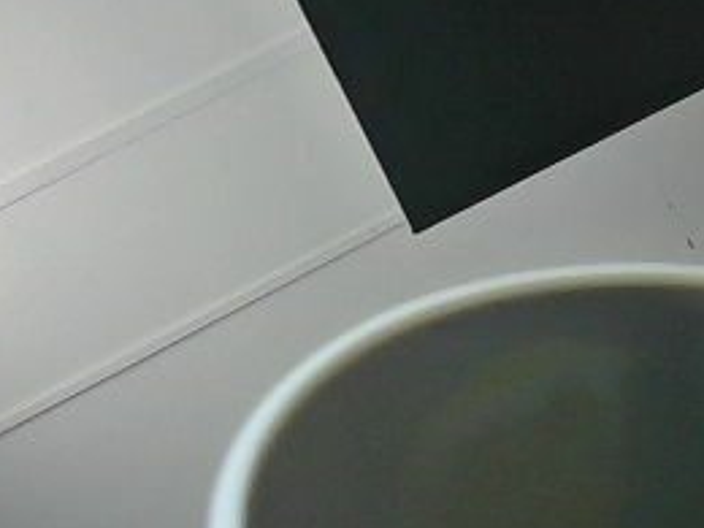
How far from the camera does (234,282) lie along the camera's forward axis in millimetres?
2783

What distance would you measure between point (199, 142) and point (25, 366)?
61.0cm

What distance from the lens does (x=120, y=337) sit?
2820 mm

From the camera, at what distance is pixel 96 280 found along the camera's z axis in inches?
109.80

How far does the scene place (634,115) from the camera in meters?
0.692

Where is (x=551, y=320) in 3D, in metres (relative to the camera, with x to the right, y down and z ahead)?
(0.023, 0.007, 0.144)

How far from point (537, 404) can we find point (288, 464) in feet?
0.107

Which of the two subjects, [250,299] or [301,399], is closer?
[301,399]

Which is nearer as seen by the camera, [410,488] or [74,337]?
[410,488]

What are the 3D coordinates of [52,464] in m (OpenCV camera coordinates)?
(-0.634, 0.424, 2.898)

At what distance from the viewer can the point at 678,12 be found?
688mm

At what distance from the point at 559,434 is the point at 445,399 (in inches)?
0.60

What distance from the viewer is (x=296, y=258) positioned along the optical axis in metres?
2.764

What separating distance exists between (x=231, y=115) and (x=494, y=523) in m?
2.578

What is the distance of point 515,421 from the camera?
0.145m

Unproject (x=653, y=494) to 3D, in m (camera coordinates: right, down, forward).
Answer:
(0.035, 0.027, 0.147)

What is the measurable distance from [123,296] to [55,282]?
0.141m

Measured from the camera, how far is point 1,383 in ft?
9.353

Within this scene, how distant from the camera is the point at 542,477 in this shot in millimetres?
146

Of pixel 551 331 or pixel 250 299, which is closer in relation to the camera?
pixel 551 331

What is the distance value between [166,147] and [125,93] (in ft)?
0.458
